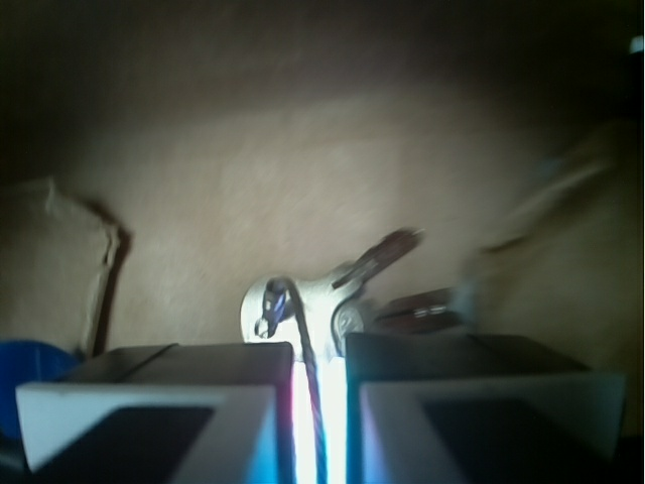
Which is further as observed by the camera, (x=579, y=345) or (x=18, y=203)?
(x=18, y=203)

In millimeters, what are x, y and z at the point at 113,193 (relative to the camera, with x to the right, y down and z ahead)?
(-56, -16, 94)

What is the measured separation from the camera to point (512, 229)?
79 mm

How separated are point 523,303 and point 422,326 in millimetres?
25

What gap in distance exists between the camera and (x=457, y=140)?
0.275 ft

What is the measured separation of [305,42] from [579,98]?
71 mm

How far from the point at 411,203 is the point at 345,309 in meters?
0.032

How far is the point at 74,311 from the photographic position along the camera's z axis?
0.092 m

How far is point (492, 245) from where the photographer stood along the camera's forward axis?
80 millimetres

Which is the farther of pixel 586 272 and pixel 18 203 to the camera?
pixel 18 203

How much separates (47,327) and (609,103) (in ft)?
0.540

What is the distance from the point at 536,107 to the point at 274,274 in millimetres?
80

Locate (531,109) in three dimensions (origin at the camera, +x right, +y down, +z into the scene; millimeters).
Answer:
(57, -35, 80)

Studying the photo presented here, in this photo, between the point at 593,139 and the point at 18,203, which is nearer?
the point at 593,139

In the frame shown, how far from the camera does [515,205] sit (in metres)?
0.081

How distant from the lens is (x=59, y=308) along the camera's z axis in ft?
0.304

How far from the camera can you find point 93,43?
0.079 m

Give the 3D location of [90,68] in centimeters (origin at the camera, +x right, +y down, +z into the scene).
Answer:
(-5.8, -4.8, 8.4)

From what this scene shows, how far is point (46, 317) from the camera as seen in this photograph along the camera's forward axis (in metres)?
0.093

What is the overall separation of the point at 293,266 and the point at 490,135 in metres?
0.061

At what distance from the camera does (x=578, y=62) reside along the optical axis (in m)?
0.074
